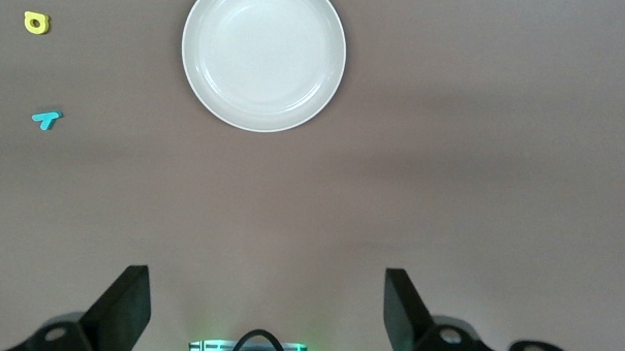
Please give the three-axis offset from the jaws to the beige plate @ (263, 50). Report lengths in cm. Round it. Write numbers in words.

left three centimetres / up twelve centimetres / forward thirty-five centimetres

